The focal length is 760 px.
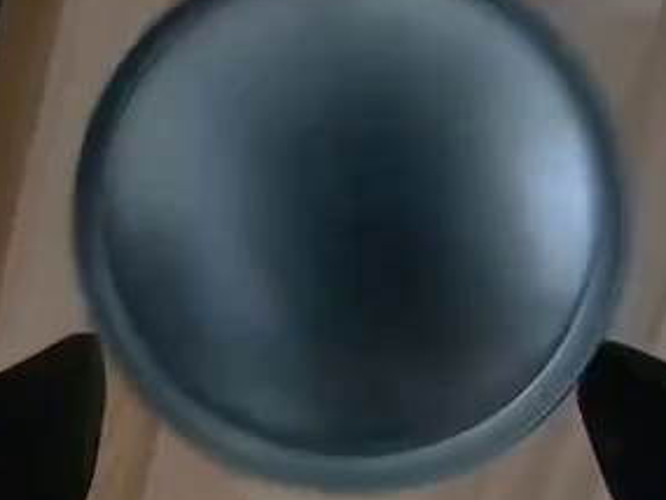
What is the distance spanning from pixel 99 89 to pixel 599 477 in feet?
0.504

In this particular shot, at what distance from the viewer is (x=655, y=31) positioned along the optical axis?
0.173 m

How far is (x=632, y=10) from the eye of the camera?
17.3cm

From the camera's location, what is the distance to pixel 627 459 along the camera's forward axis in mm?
98

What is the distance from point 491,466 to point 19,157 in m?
0.138

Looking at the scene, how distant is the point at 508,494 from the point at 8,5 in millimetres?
170

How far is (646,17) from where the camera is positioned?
0.173 metres

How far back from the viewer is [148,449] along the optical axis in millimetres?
190

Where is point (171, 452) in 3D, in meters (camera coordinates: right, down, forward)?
(-0.041, 0.051, 0.190)

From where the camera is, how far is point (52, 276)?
0.184 m

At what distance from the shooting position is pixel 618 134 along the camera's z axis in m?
0.176

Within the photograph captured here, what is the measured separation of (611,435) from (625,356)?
1.1 centimetres

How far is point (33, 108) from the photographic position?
0.587ft

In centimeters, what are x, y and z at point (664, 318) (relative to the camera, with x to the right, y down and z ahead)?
(7.8, 1.6, 18.2)

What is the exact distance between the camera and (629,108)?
6.91 inches

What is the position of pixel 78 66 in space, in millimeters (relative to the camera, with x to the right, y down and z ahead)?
(-61, -44, 178)
